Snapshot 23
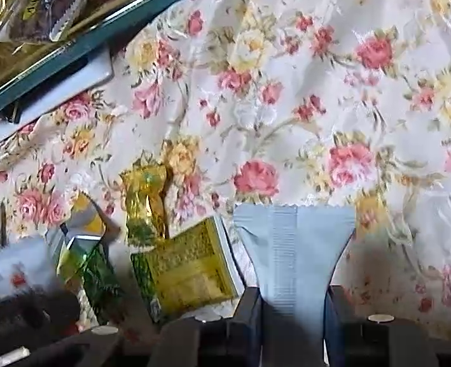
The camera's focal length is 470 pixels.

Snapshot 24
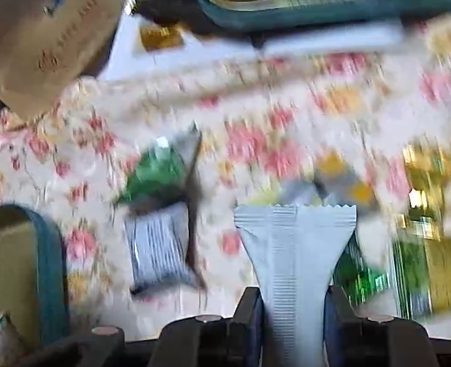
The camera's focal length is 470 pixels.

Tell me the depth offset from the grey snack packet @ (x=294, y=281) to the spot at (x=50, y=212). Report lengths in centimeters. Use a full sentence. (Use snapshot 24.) The extra depth of the spot at (x=50, y=212) over the grey snack packet @ (x=294, y=281) is 21.7 cm.
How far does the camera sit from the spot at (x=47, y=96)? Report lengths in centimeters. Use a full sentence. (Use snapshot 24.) The spot at (x=47, y=96) has a depth from the camera of 37.3 cm.
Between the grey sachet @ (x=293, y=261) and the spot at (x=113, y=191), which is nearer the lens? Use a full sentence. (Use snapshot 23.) Of the spot at (x=113, y=191) and the grey sachet @ (x=293, y=261), the shallower in depth is the grey sachet @ (x=293, y=261).
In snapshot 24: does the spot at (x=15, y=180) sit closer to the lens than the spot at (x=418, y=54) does nope
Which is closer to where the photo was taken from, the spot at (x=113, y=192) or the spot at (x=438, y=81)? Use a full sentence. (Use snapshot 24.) Of the spot at (x=113, y=192) and the spot at (x=438, y=81), the one in front from the camera's view is the spot at (x=438, y=81).
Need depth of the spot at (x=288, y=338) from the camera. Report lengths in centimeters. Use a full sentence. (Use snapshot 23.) Looking through the camera, the spot at (x=288, y=338) is about 12.9 cm away.
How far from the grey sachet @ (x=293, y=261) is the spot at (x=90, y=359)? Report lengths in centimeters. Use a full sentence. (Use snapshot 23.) The spot at (x=90, y=359) and the grey sachet @ (x=293, y=261) sit about 7.0 cm from each other.
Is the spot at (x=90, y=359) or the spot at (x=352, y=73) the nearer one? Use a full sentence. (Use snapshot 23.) Comparing the spot at (x=90, y=359) with the spot at (x=352, y=73), the nearer to the camera is the spot at (x=90, y=359).
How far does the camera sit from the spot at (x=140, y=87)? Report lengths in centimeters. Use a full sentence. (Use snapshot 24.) The spot at (x=140, y=87) is at a depth of 32.6 cm.
